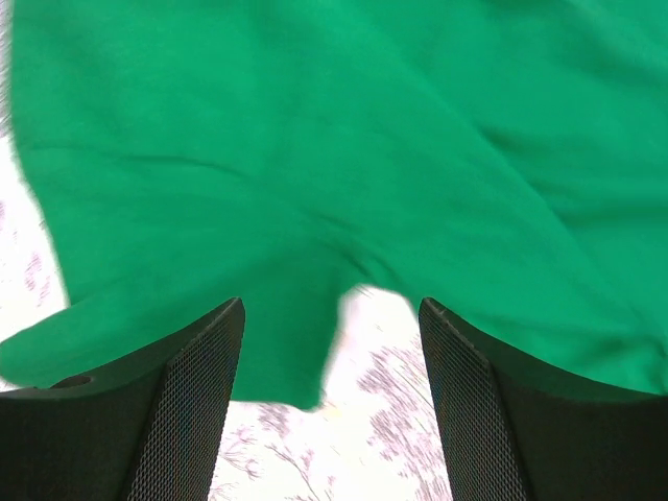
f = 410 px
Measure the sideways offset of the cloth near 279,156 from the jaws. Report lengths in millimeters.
To line the gripper up with the cloth near 279,156, it needs to move 28 millimeters to the left.

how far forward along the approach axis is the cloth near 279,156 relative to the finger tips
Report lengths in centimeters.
The approach-axis offset between the TCP and the cloth near 279,156 is 9.7 centimeters.

